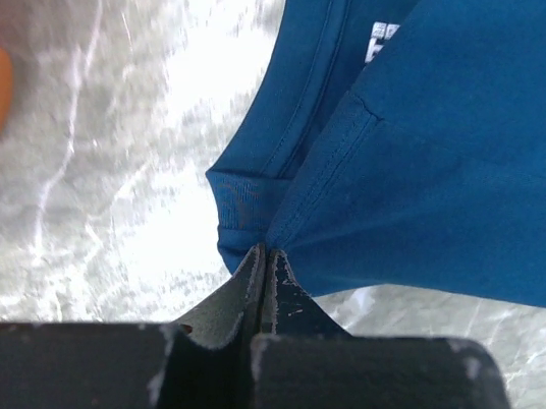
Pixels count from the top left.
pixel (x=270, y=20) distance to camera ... 17.1 cm
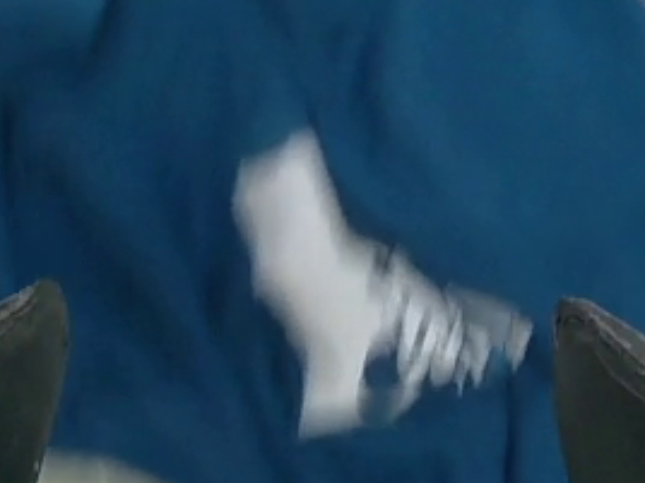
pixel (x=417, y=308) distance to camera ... 38.4 cm
